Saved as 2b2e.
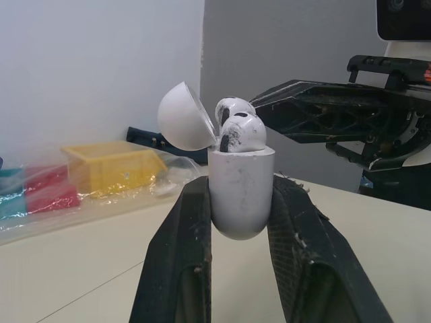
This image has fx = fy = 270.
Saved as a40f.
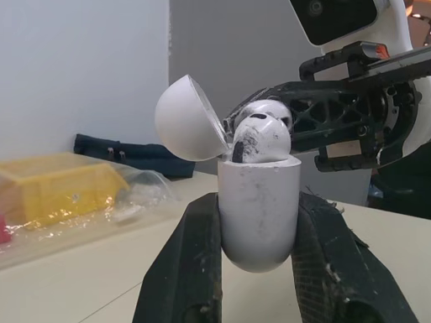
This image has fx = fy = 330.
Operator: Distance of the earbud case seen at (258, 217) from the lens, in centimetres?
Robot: 7.8 centimetres
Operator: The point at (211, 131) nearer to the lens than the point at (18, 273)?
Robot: Yes
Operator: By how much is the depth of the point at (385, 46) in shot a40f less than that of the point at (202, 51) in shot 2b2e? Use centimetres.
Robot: 73.2 centimetres
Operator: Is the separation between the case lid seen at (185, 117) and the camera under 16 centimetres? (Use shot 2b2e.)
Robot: Yes
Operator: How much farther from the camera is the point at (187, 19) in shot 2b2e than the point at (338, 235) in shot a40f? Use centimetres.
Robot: 76.3 centimetres
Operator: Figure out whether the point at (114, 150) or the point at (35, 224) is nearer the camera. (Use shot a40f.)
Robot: The point at (35, 224)
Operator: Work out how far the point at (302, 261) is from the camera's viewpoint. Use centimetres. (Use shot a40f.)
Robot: 7.7 centimetres
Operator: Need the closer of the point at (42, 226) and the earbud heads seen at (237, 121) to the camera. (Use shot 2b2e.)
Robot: The earbud heads seen at (237, 121)
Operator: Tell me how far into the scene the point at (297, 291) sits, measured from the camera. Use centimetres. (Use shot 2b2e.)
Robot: 6.3 centimetres
